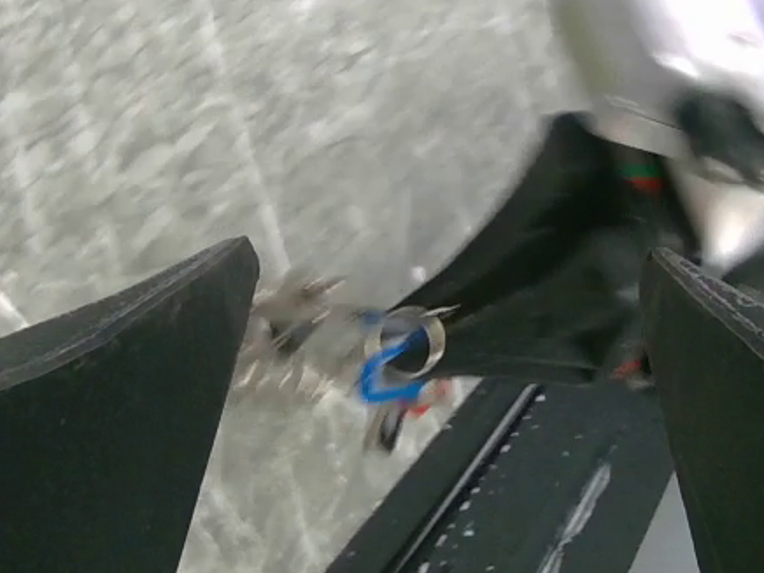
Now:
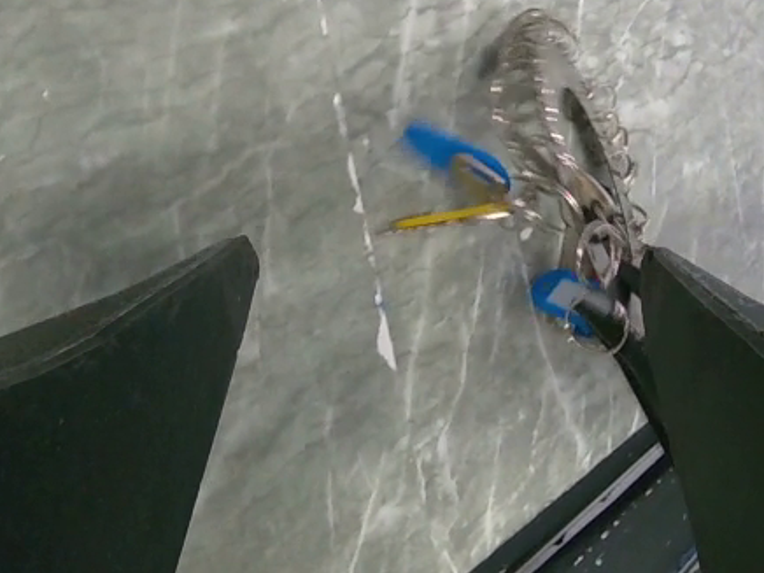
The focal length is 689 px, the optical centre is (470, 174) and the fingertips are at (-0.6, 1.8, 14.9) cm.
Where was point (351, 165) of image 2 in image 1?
[3, 300]
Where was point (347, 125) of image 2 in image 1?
out of view
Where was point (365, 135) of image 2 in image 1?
[9, 270]
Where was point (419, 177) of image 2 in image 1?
[88, 281]
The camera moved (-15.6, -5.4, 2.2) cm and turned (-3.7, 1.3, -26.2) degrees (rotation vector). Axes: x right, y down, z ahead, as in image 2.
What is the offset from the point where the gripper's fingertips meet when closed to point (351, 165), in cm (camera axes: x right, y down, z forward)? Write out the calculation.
In image 1: (3, 300)
Lens distortion: small
Corrected for the turn = (3, 300) rotated by (3.7, -1.3, 26.2) degrees = (-18, 32)
Shift in x = -18 − 351 = -369 px
Pixels from centre = -18 − 470 = -488 px
Depth = (focal length × move right − pixels from centre × move ahead) ÷ shift = (689 × (-15.6) − (-488) × 2.2) ÷ (-369) = (-10748.4 − (-1073.6)) ÷ (-369) = -9674.8 ÷ (-369) = 26.2 cm
Right of the camera = (x − centre x) × depth ÷ focal length = (351 − 470) × 26.2 ÷ 689 = -4.5 cm
Down from the camera = (y − centre y) × depth ÷ focal length = (165 − 174) × 26.2 ÷ 689 = -0.3 cm
From the fingertips = (right, down, depth) − fingertips = (-4.5, -0.3, 26.2) − (-0.6, 1.8, 14.9) = (-3.9, -2.1, 11.3) cm
Between the fingers? no
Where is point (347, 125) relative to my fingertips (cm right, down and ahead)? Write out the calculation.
In image 1: out of view, so can't triangulate
Depth ≈ 25.5 cm
Right of the camera = (x − centre x) × depth ÷ focal length = (347 − 470) × 25.5 ÷ 689 = -4.6 cm
Down from the camera = (y − centre y) × depth ÷ focal length = (125 − 174) × 25.5 ÷ 689 = -1.8 cm
From the fingertips = (right, down, depth) − fingertips = (-4.6, -1.8, 25.5) − (-0.6, 1.8, 14.9) = (-4.0, -3.6, 10.6) cm
Between the fingers? no
